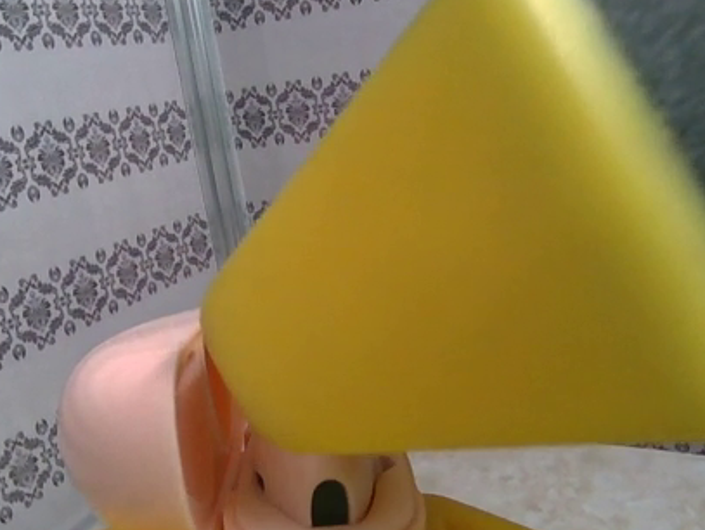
The lid at pixel <135, 433> — depth? No need to be exact.
61 millimeters
how far is it point <272, 194> to the pinkish earbud at pixel <331, 496>
No need to be exact.
771 millimeters
Looking at this photo, what's the depth of point <265, 16>? No need to be exact.
754 millimeters
